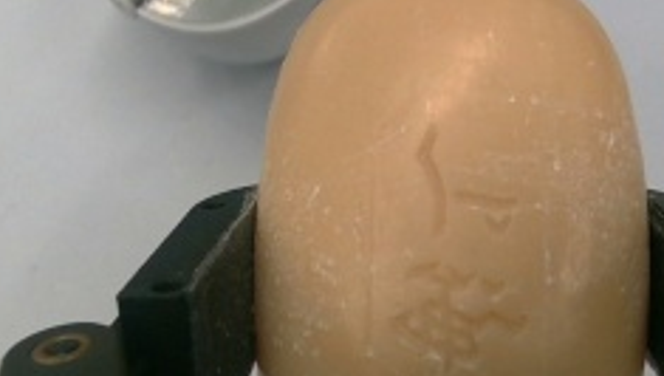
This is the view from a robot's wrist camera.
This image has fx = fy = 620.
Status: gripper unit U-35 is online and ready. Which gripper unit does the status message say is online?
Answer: The unit that is online is U-35.
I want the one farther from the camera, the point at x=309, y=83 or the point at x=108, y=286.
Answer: The point at x=108, y=286.
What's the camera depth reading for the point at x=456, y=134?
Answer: 80 millimetres.
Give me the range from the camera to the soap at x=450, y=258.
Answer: 77 millimetres.
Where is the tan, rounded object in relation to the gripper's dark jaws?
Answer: It is between the two dark jaws of the gripper.
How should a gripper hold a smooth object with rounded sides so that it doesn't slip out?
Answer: Firmly and evenly from both sides.
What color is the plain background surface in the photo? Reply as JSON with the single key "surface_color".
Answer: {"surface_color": "light grey"}
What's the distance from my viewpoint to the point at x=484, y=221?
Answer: 77 millimetres.
